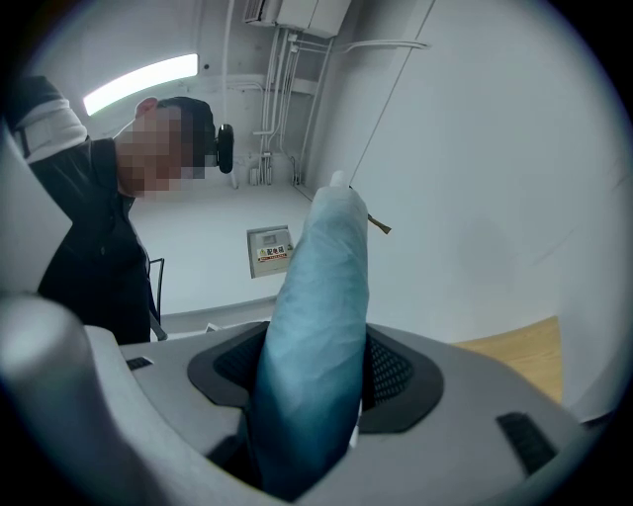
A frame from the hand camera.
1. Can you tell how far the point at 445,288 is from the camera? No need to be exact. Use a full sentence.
The point at 445,288 has a depth from the camera of 0.64 metres.
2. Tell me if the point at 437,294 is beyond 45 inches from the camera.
no
